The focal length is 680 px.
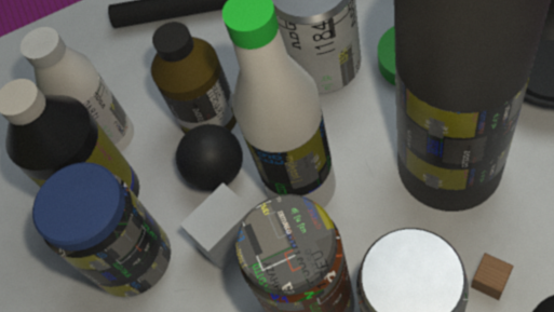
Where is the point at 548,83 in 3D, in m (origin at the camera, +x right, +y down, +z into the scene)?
(0.240, -0.064, 0.589)

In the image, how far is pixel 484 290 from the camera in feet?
1.677

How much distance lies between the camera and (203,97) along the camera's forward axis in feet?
1.845

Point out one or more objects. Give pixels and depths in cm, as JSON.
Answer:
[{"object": "jar", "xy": [102, 229], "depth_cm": 46.4}, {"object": "can", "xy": [318, 18], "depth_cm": 53.2}]

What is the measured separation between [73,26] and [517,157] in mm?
463

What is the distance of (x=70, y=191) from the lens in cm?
48.0

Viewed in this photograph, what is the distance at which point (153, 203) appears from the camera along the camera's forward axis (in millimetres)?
602

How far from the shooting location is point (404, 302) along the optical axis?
41.9cm

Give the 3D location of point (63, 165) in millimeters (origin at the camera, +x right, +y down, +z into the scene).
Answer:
(-156, 7, 505)

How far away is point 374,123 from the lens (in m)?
0.603

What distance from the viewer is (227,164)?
0.559m

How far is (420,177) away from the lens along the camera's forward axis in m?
0.521

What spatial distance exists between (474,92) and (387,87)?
0.224 meters
